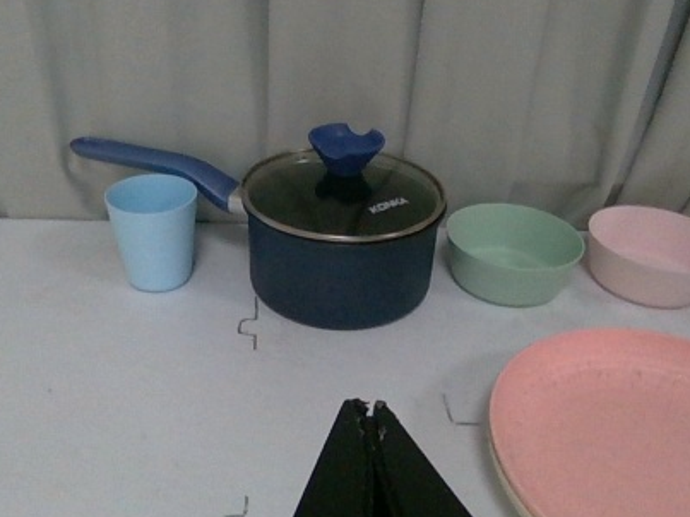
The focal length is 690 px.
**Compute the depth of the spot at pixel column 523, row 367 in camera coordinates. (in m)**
That's 0.480 meters.

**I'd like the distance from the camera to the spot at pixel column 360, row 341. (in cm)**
54.5 centimeters or so.

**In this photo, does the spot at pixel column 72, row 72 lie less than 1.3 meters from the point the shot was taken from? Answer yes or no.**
yes

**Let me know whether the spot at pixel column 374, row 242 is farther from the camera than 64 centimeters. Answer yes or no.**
no

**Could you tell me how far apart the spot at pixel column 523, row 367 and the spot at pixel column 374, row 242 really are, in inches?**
They're about 5.4 inches apart.

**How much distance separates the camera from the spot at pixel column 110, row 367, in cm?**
Estimated at 49.9 centimeters.

